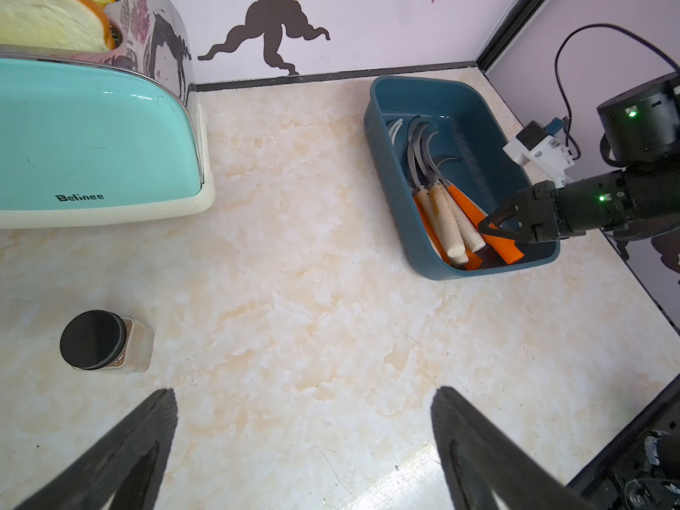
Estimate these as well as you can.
The sideways correction needed to align the end effector with the black-lidded jar near x=95, y=340 is 16 centimetres to the left.
Moving straight along its axis, the tool tip reaches the level of the black-lidded jar near x=95, y=340 after 11 centimetres.
